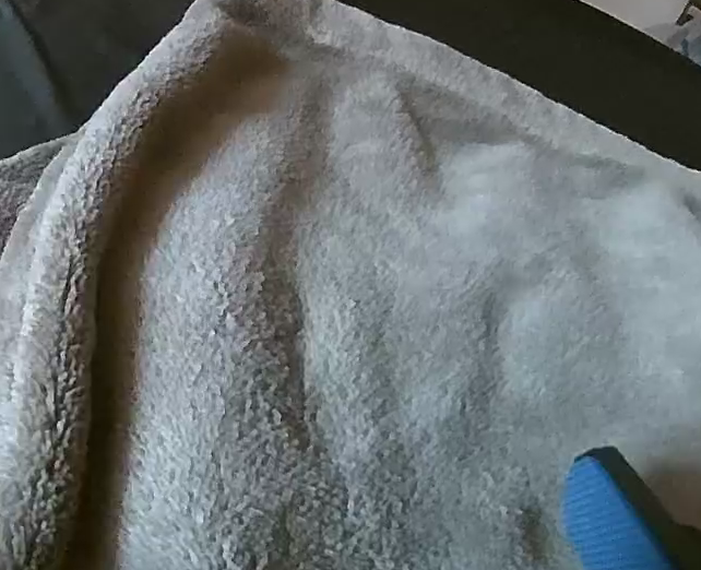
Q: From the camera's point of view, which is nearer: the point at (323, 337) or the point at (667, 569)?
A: the point at (667, 569)
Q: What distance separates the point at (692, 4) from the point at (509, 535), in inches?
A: 69.9 in
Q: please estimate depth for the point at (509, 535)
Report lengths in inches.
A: 5.3 in
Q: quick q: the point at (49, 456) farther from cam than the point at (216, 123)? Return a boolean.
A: false
